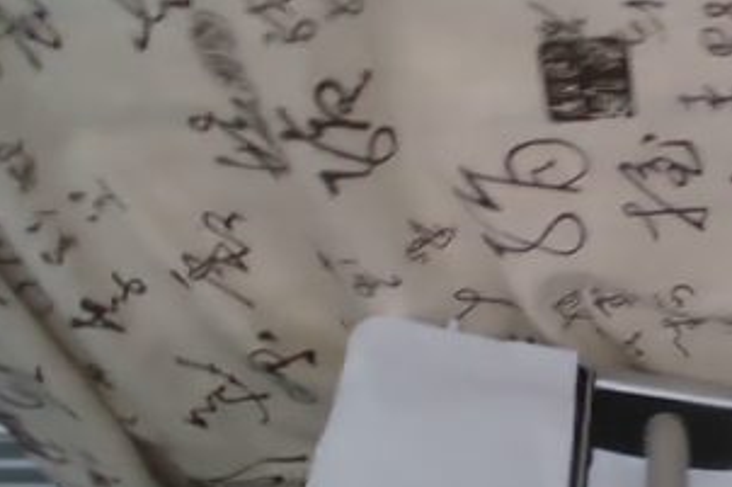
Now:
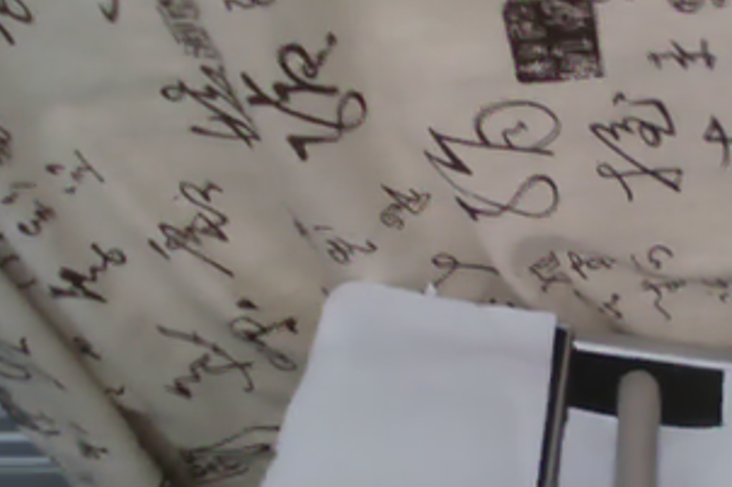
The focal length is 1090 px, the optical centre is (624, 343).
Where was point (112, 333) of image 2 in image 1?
[129, 362]
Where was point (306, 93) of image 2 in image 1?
[340, 128]
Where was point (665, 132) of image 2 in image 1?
[693, 172]
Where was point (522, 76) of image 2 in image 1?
[553, 114]
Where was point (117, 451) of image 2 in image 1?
[128, 481]
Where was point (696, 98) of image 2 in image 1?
[726, 140]
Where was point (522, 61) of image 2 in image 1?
[554, 100]
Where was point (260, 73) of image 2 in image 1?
[295, 109]
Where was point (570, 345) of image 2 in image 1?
[593, 383]
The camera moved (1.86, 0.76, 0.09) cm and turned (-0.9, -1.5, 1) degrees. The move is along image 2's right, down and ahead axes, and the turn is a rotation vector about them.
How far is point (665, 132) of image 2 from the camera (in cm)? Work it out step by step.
Match in image 1: (693, 172)
Lens distortion: small
Without the rotation = (693, 172) rotated by (0.9, 1.5, -1) degrees = (719, 153)
Shift in x = 719 - 665 = 54 px
Pixels from centre = 719 - 624 = 95 px
Depth = (focal length * move right - pixels from centre * move ahead) / shift = (1090 * 1.86 - 95 * 0.09) / 54 = (2027.4 - 8.55) / 54 = 2018.85 / 54 = 37.4 cm
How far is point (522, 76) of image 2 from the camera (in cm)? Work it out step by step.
Match in image 1: (553, 114)
Lens distortion: small
Without the rotation = (553, 114) rotated by (0.9, 1.5, -1) degrees = (577, 97)
Shift in x = 577 - 522 = 55 px
Pixels from centre = 577 - 624 = -47 px
Depth = (focal length * move right - pixels from centre * move ahead) / shift = (1090 * 1.86 - (-47) * 0.09) / 55 = (2027.4 - (-4.23)) / 55 = 2031.63 / 55 = 36.9 cm
